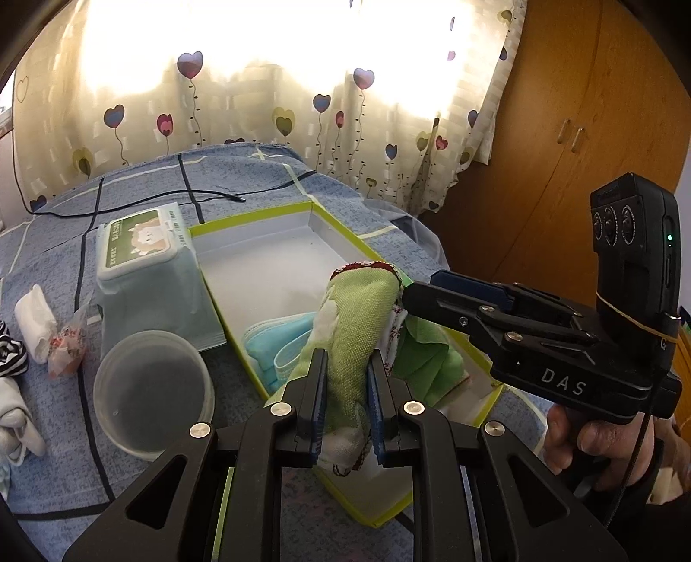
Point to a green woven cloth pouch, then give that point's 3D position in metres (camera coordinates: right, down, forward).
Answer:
[359,316], at (0.007, 0.012, 0.120)

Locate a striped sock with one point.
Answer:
(11, 350)

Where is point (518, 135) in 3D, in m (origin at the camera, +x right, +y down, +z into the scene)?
(0.585, -0.516, 0.633)

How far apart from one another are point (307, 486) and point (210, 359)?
113mm

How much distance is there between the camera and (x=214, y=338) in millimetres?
157

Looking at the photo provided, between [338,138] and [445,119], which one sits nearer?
[338,138]

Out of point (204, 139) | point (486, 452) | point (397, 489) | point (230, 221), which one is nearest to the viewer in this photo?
point (486, 452)

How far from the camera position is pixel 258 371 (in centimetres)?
15.6

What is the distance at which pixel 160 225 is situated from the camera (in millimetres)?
171

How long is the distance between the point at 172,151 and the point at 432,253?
2.311 ft

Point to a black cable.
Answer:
(179, 192)

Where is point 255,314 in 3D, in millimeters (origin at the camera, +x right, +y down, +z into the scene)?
(-73, 21, 214)

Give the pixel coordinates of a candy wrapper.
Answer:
(67, 346)

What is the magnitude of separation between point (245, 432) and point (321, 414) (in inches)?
1.08

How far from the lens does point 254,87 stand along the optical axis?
16.30 inches

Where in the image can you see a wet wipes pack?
(147, 251)

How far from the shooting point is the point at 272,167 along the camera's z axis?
389 mm

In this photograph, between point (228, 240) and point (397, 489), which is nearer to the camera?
point (397, 489)

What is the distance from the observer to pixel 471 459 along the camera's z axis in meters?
0.062

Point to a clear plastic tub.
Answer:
(151, 389)

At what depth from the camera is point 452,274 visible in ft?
0.566

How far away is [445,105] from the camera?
25.87 inches

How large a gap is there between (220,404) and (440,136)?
3.004ft
